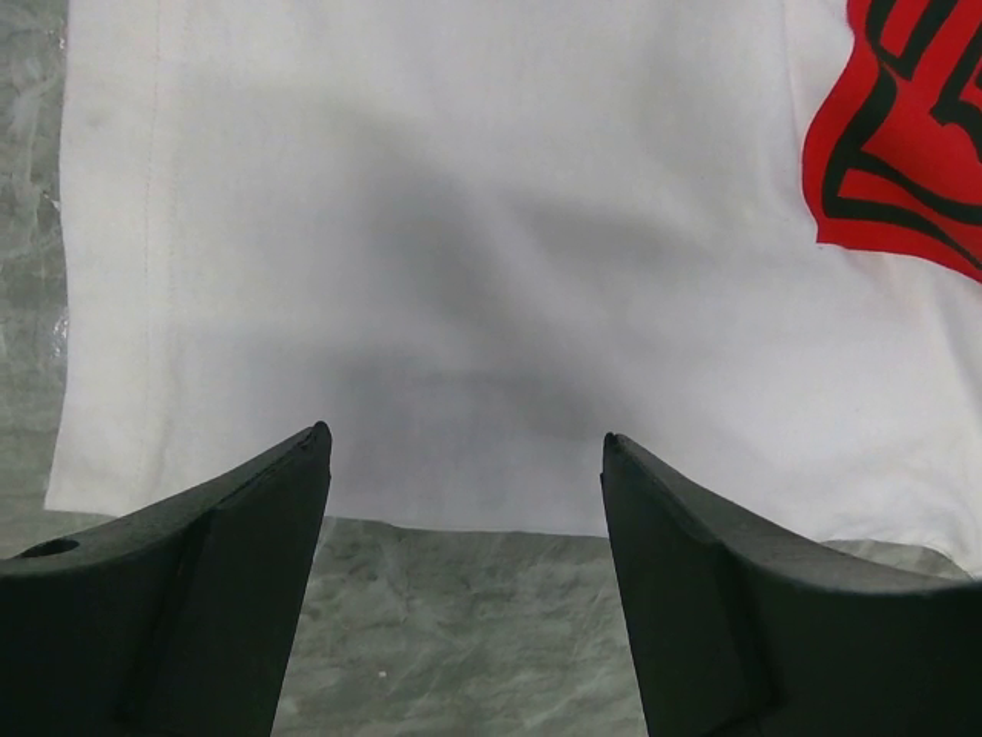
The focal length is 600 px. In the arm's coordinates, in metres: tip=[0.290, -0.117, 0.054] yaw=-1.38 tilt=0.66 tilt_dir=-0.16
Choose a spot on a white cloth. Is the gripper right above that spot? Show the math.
White cloth: pixel (476, 234)
Where the gripper would land: (435, 391)
Gap right in the picture ≈ 0.012 m
Gap up in the picture ≈ 0.049 m
Picture right, in the arm's axes = (cos(yaw), sin(yaw)) = (cos(-1.38), sin(-1.38)) = (0.190, -0.982)
Picture up, in the arm's axes = (-sin(yaw), cos(yaw)) = (0.982, 0.190)
Move = gap right · picture right + gap up · picture up = 0.012 · (0.190, -0.982) + 0.049 · (0.982, 0.190) = (0.050, -0.002) m
New position = tip + move = (0.290, -0.117) + (0.050, -0.002) = (0.340, -0.119) m
Length of the move = √(0.050² + (-0.002)²) = 0.050 m
Lined up (within 0.02 m)? 0.050 ≥ 0.02, so no
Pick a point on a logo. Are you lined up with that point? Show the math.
Logo: pixel (892, 161)
Where the gripper would land: (435, 391)
Gap right in the picture ≈ 0.152 m
Gap up in the picture ≈ 0.073 m
Picture right, in the arm's axes = (cos(yaw), sin(yaw)) = (cos(-1.38), sin(-1.38)) = (0.190, -0.982)
Picture up, in the arm's axes = (-sin(yaw), cos(yaw)) = (0.982, 0.190)
Move = gap right · picture right + gap up · picture up = 0.152 · (0.190, -0.982) + 0.073 · (0.982, 0.190) = (0.101, -0.135) m
New position = tip + move = (0.290, -0.117) + (0.101, -0.135) = (0.391, -0.252) m
Length of the move = √(0.101² + (-0.135)²) = 0.169 m
Lined up (within 0.02 m)? 0.169 ≥ 0.02, so no
